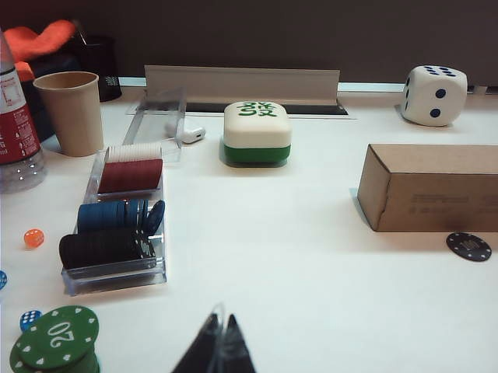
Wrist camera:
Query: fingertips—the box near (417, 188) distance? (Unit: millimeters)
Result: 285 millimeters
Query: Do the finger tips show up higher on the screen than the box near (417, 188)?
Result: no
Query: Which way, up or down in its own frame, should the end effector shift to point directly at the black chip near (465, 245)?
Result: down
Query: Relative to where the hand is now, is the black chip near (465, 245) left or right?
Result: right
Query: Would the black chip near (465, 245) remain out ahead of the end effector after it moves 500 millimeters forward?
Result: no
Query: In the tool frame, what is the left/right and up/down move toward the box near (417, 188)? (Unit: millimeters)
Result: 157 millimeters right; 81 millimeters down
